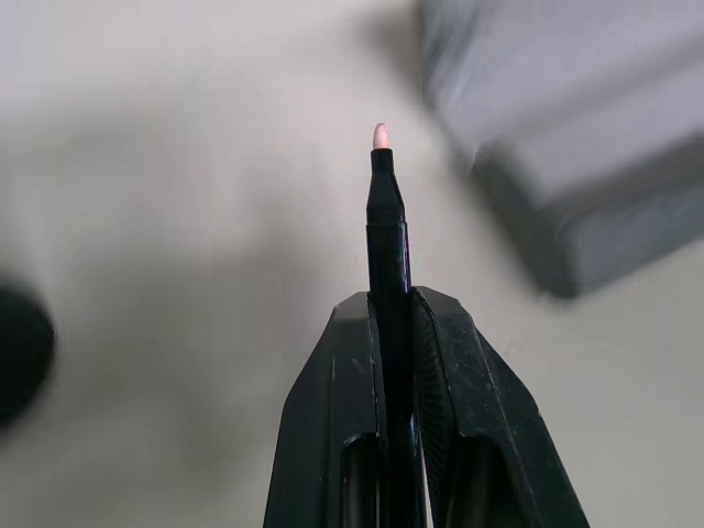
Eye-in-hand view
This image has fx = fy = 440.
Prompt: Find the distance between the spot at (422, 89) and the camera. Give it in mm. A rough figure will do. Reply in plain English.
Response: Depth: 170 millimetres.

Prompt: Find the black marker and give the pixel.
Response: (387, 253)

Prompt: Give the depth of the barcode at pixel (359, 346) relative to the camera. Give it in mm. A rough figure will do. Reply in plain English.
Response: This photo doesn't show any barcode.

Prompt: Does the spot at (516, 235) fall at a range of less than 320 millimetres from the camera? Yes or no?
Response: Yes.

